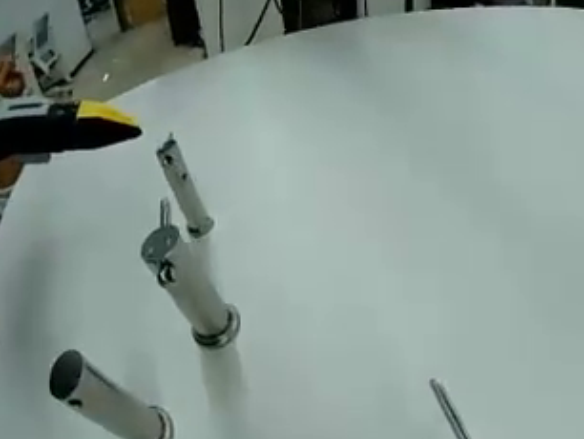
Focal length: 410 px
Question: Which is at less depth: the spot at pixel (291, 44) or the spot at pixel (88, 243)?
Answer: spot at pixel (88, 243)

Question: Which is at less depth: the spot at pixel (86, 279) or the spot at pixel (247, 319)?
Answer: spot at pixel (247, 319)

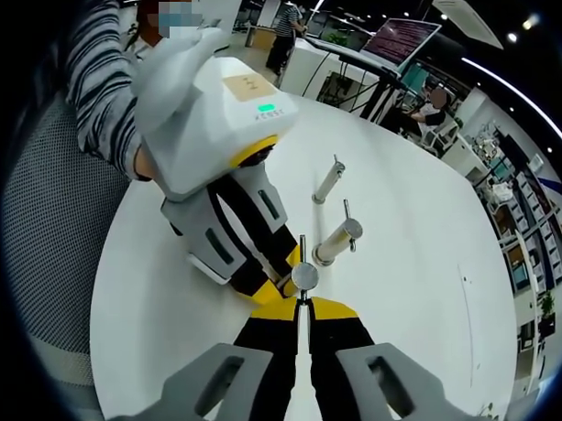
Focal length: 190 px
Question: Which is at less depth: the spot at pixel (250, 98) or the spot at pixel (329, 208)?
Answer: spot at pixel (250, 98)

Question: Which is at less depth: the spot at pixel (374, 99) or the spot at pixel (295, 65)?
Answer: spot at pixel (374, 99)

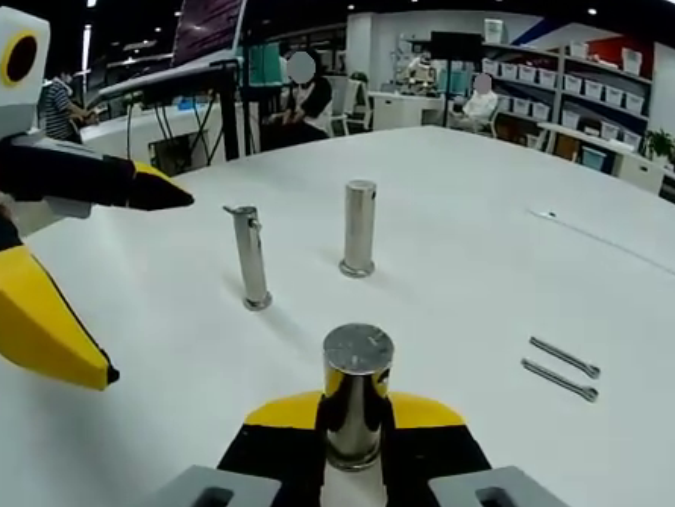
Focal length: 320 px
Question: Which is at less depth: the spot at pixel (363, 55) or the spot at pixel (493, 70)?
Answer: spot at pixel (493, 70)

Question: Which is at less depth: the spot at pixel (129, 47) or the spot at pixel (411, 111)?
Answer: spot at pixel (411, 111)

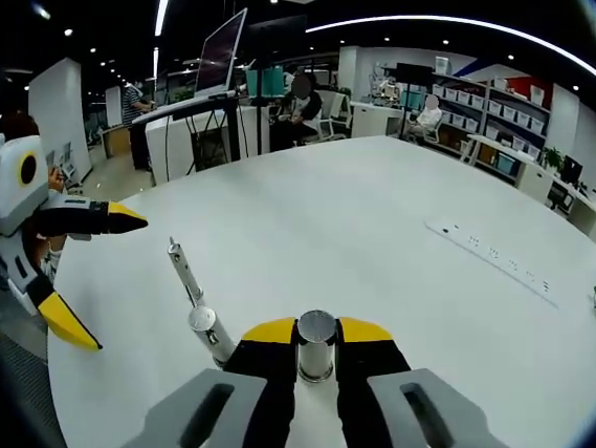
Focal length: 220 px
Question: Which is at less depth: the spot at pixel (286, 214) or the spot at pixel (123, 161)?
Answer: spot at pixel (286, 214)

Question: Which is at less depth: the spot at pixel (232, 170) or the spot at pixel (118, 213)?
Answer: spot at pixel (118, 213)

